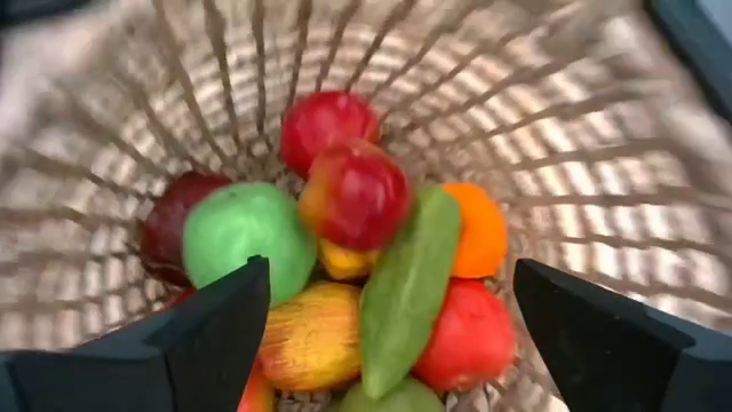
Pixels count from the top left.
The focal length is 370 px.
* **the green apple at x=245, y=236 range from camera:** 21.0 cm
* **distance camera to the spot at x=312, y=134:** 27.8 cm
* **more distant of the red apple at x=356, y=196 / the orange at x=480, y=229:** The orange
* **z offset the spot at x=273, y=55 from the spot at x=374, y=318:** 4.9 cm
